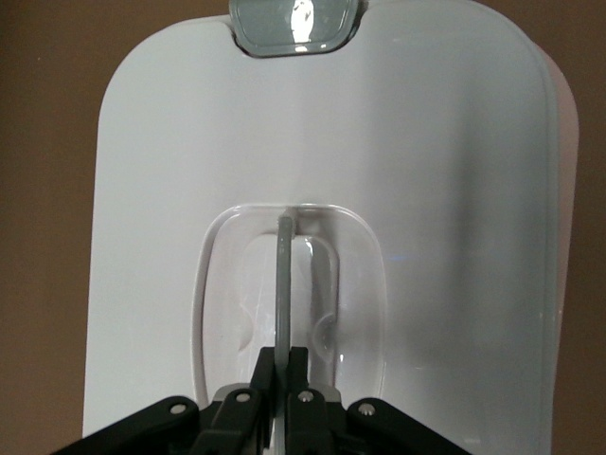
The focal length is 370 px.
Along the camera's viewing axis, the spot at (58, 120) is 37.8 centimetres out.
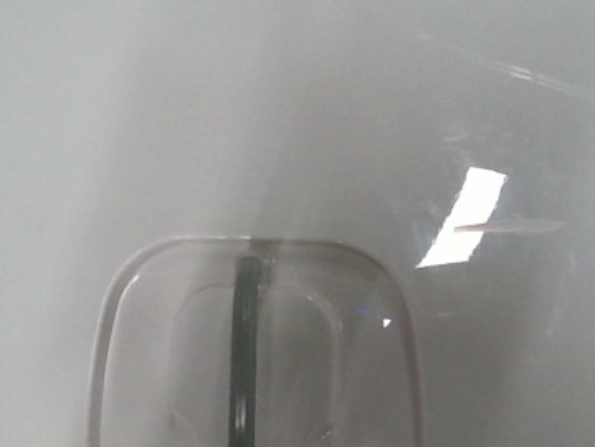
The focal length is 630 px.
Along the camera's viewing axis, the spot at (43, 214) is 18.8 centimetres out.
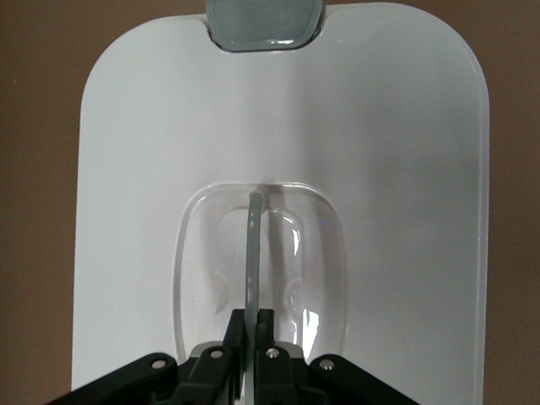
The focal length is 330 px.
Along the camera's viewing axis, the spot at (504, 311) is 30.9 centimetres out.
